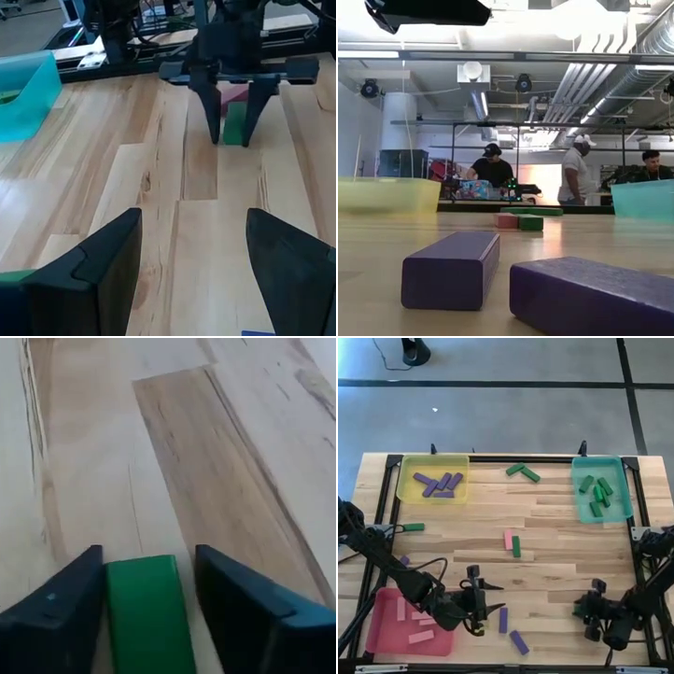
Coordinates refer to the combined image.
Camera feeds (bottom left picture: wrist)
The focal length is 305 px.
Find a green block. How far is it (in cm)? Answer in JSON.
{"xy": [144, 610], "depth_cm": 8.7}
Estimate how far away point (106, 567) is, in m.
0.090
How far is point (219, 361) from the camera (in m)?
0.119
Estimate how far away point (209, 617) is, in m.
0.093
